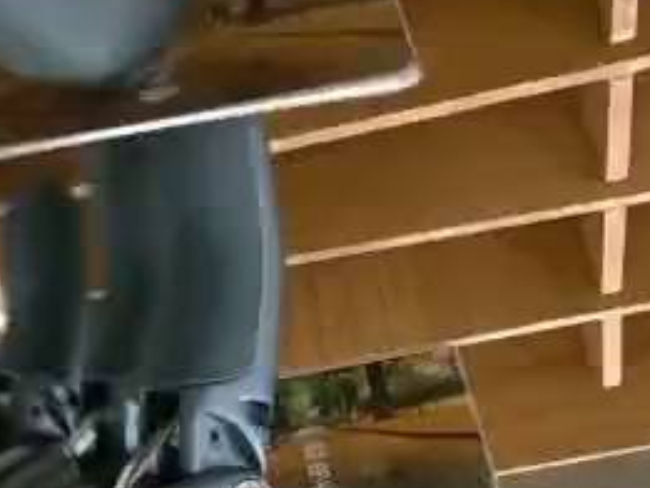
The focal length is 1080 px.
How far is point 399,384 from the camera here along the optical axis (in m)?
0.192

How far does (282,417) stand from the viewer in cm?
19.2

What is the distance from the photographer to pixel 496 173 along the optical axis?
17.8 centimetres

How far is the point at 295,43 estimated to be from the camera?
0.132 metres

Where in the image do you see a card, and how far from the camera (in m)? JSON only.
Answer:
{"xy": [220, 48], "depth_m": 0.132}

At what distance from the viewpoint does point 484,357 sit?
0.223m

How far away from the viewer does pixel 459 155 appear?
179mm

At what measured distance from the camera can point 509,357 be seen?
22.2 cm

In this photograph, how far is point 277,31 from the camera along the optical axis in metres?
0.133
